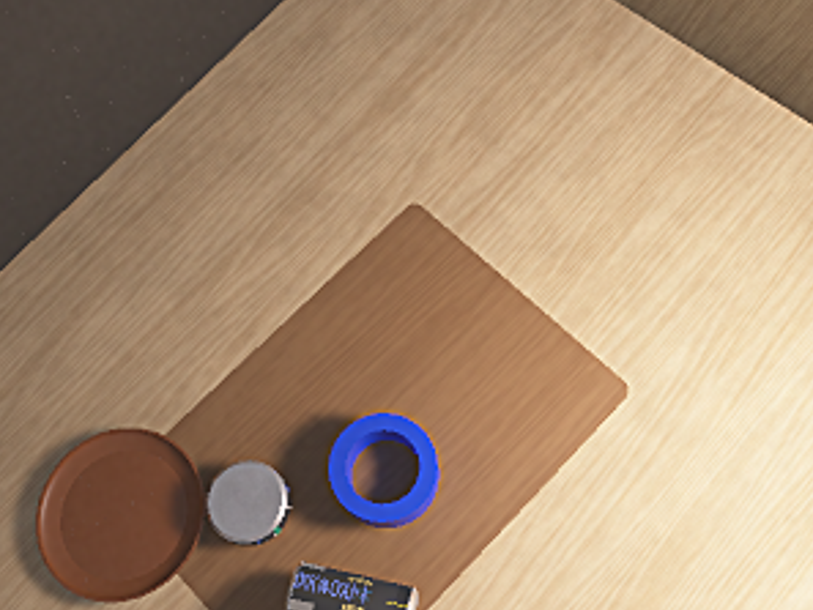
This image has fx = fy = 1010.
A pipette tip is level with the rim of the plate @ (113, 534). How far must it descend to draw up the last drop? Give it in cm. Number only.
1.1
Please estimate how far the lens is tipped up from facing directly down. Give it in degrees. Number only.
20
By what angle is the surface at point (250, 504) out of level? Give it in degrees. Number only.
0
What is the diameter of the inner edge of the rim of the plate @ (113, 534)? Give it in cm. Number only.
17.6
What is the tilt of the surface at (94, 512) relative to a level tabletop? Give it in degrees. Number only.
0
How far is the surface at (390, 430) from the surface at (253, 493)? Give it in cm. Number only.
15.6
